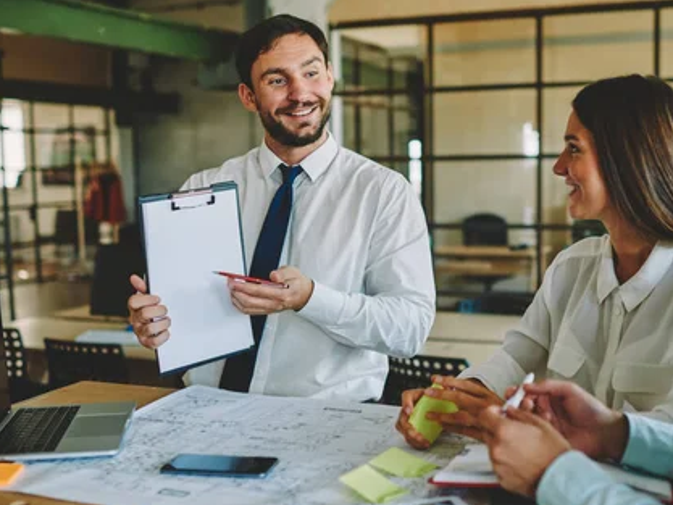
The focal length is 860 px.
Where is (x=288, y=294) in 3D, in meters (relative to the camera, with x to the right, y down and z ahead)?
(-0.12, 0.11, 2.21)

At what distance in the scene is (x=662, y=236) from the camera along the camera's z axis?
6.33ft

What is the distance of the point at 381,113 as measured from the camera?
9.70 m

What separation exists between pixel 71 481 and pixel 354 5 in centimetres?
870

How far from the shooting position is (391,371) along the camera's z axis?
4.12 metres

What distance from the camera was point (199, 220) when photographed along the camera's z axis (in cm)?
221

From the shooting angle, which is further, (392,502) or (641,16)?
(641,16)

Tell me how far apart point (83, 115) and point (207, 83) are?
25.9 ft

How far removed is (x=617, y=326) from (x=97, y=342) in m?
3.28

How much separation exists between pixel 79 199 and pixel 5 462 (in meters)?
13.6

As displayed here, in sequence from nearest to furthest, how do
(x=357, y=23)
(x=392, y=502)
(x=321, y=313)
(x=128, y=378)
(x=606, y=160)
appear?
(x=392, y=502) < (x=606, y=160) < (x=321, y=313) < (x=128, y=378) < (x=357, y=23)

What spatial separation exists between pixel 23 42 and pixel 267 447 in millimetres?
12854

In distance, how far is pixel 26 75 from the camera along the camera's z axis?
13.4 meters

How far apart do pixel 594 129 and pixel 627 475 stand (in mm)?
834

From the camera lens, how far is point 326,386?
2518mm

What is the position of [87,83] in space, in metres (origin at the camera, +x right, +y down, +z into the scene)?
(-4.08, -2.78, 14.43)

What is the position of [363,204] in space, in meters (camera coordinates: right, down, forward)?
(0.08, -0.15, 2.62)

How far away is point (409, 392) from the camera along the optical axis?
191 cm

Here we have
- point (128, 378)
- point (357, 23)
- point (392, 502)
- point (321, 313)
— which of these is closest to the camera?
point (392, 502)

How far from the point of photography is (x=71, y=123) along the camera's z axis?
1417cm

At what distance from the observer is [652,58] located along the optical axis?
27.7ft

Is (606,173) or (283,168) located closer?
(606,173)

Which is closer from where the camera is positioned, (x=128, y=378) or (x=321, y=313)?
(x=321, y=313)
